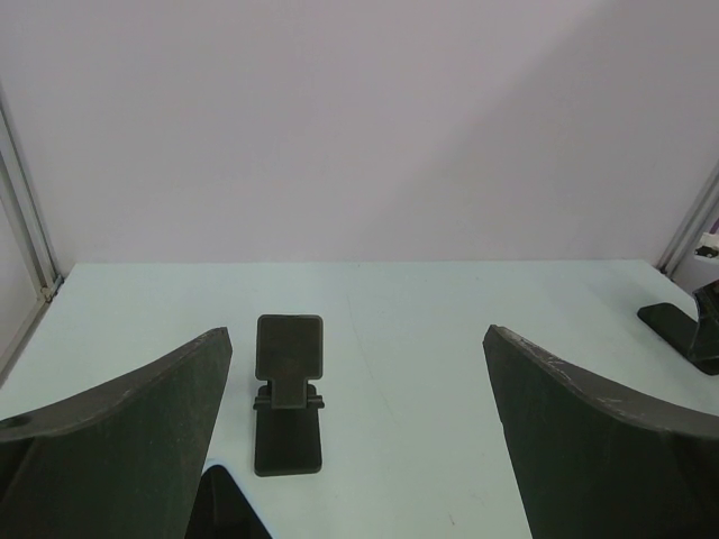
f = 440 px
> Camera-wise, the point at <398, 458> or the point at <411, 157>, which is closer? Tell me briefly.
That would be the point at <398, 458>.
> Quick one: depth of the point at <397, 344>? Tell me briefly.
It's about 62.8 centimetres away.
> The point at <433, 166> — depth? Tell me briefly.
I'd say 70.8 centimetres.
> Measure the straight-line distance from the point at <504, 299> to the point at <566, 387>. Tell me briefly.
Looks like 68.9 centimetres.
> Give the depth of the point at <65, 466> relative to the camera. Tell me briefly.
The depth is 6.6 centimetres.
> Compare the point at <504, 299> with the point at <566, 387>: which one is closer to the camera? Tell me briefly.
The point at <566, 387> is closer.
